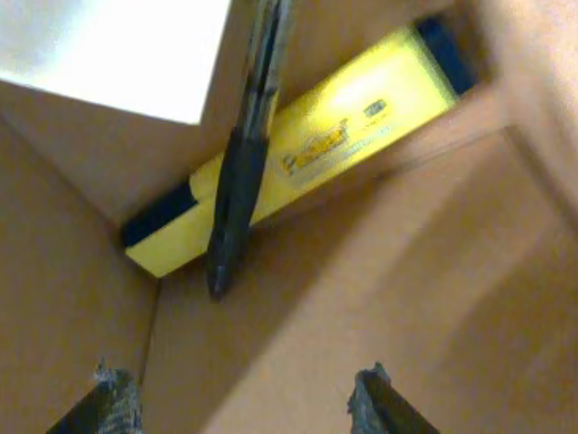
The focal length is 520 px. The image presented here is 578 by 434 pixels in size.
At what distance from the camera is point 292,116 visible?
0.470 ft

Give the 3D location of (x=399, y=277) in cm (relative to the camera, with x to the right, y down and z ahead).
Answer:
(2.8, 1.6, 13.5)

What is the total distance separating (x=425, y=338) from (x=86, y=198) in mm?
118

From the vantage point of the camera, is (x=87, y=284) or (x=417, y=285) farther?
(x=87, y=284)

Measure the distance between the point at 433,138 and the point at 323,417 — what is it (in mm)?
84

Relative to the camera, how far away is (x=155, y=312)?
0.181 meters

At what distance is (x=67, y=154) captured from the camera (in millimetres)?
161

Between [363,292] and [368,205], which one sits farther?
[368,205]

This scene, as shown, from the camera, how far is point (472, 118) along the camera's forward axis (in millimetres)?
150

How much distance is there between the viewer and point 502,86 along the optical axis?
142 millimetres

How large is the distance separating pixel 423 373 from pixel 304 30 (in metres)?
0.091

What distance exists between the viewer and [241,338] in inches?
5.99

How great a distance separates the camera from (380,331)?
0.127 meters

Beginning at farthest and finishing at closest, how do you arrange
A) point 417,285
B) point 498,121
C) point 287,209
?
point 287,209
point 498,121
point 417,285

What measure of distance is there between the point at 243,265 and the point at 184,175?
36mm

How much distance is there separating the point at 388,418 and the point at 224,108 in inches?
4.12

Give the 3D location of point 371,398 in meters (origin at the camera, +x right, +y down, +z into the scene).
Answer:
(0.013, 0.028, 0.081)

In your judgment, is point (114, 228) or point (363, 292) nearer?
point (363, 292)

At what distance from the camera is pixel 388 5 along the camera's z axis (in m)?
0.135

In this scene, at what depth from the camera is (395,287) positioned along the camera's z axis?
13.4 cm

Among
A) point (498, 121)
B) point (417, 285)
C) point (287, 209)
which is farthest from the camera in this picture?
point (287, 209)

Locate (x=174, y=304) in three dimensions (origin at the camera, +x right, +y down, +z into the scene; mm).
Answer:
(-40, 31, 179)
